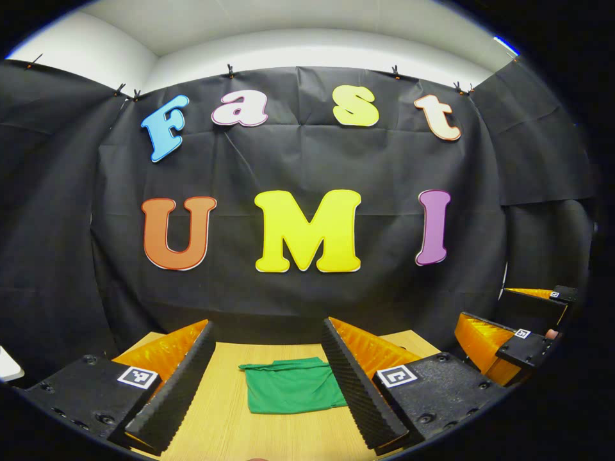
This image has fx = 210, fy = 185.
depth of the spot at pixel (158, 281)
(a) 35.4cm (b) 56.3cm (c) 22.3cm (d) 89.6cm
b

depth of the black cloth booth wall seen at (293, 166)
(a) 483.3cm (b) 63.3cm (c) 245.4cm (d) 124.6cm
b

depth of the spot at pixel (428, 287)
(a) 209.8cm (b) 67.5cm (c) 38.2cm (d) 119.0cm
b

